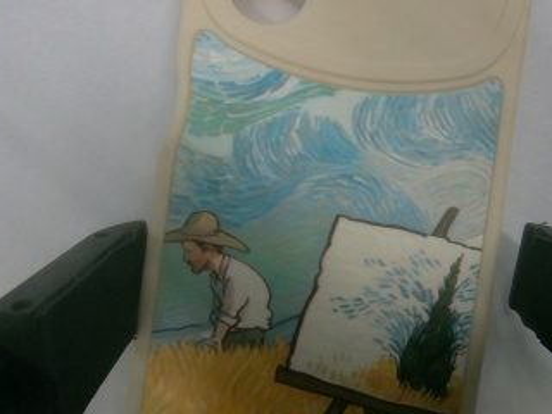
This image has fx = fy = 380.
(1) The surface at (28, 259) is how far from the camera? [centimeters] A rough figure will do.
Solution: 10 cm.
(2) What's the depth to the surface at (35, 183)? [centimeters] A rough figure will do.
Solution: 10 cm.
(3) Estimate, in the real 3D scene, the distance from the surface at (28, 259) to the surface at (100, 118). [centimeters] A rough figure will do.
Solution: 4 cm.
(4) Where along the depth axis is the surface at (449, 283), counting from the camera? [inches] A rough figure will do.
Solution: 3 in.
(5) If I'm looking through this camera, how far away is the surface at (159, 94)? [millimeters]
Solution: 103 mm.
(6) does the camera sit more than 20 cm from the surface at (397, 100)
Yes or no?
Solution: No.
